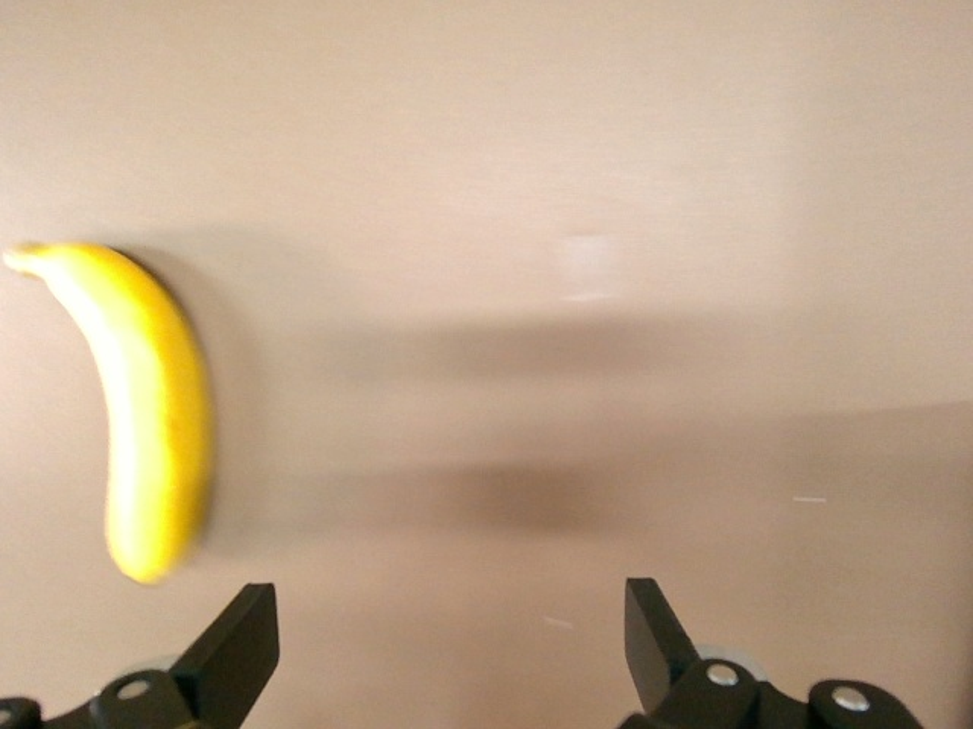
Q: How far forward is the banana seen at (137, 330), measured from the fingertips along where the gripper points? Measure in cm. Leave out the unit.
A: 13.4
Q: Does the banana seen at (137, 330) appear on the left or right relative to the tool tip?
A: left
